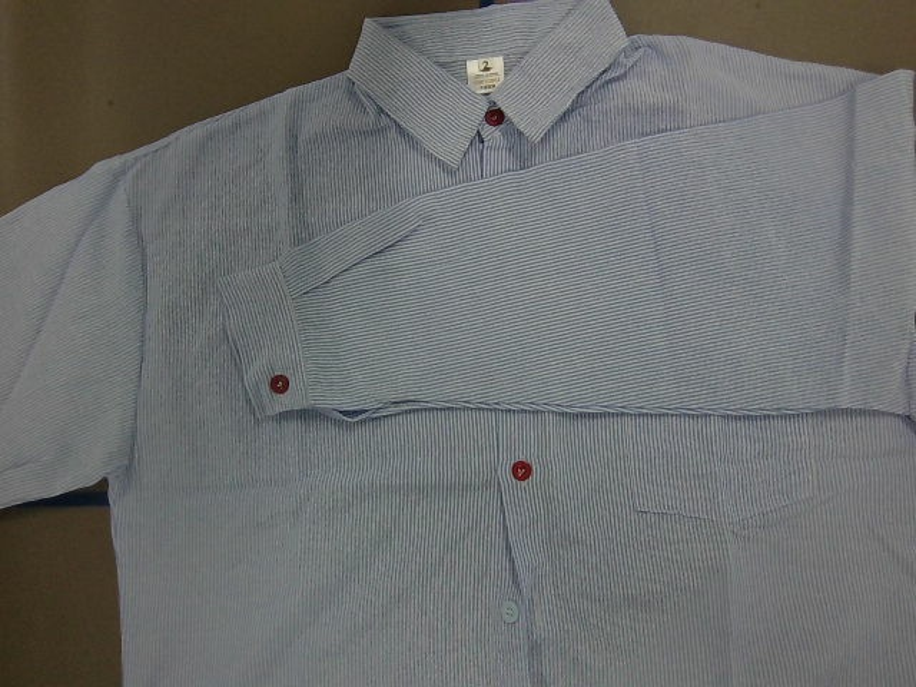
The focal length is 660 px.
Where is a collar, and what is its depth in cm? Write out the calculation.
Pixel: (570, 39)
Endpoints: (368, 96), (600, 72)
Apparent span = sqrt((600 - 368)^2 + (96 - 72)^2) = 233 px
Physical span: about 15.8 cm
Depth = focal length * physical span / apparent span = 660 * 15.8 / 233 = 44.8 cm
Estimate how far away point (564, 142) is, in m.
0.45
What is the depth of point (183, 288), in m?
0.47
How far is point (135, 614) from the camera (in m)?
0.45
